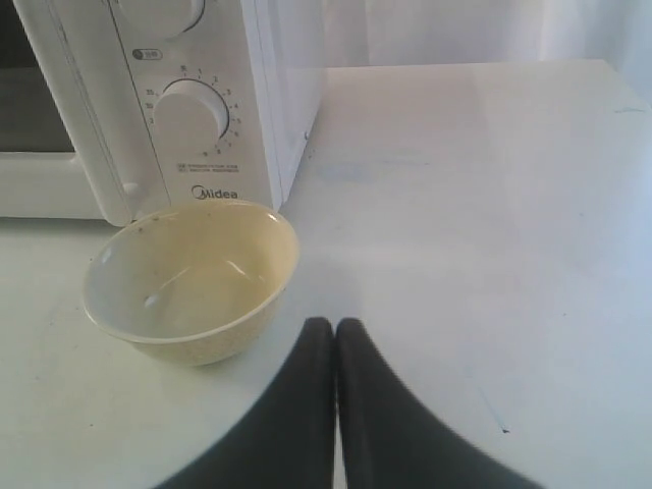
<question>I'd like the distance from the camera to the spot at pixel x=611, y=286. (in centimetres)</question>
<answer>about 34.4 cm</answer>
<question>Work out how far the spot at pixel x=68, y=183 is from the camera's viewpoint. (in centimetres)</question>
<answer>about 40.3 cm</answer>
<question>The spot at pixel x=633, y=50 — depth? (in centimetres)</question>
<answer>about 70.0 cm</answer>
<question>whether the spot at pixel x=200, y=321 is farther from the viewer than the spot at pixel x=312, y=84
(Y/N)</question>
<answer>N</answer>
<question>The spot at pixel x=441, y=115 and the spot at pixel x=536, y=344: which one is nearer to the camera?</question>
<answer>the spot at pixel x=536, y=344</answer>
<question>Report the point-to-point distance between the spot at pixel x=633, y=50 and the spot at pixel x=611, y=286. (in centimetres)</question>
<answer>about 50.9 cm</answer>
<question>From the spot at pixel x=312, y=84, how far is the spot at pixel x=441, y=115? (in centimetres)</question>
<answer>about 15.6 cm</answer>
